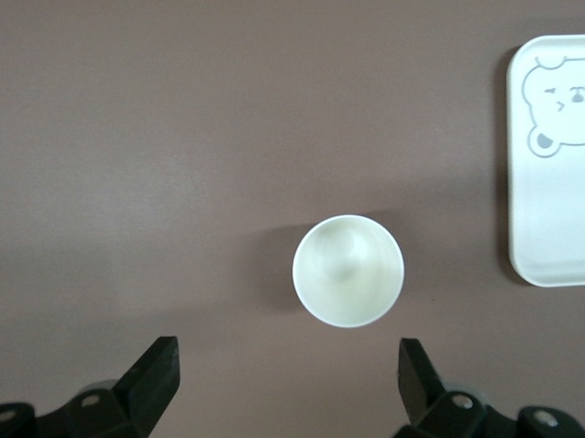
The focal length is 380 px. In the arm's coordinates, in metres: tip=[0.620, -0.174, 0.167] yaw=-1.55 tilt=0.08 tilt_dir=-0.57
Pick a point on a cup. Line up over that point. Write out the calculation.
Cup: pixel (348, 271)
Where the gripper would land: (292, 280)
Gap right in the picture ~ 0.049 m
Gap up in the picture ~ 0.007 m
Picture right, in the arm's axes = (cos(yaw), sin(yaw)) = (cos(-1.55), sin(-1.55)) = (0.021, -1.000)
Picture up, in the arm's axes = (-sin(yaw), cos(yaw)) = (1.000, 0.021)
Move = gap right * picture right + gap up * picture up = 0.049 * (0.021, -1.000) + 0.007 * (1.000, 0.021) = (0.008, -0.049) m
Target = tip + move = (0.620, -0.174) + (0.008, -0.049) = (0.628, -0.223) m
Distance to move = sqrt(0.008**2 + (-0.049)**2) = 0.050 m
Lined up to begin with (within 0.02 m)? 0.050 >= 0.02, so no
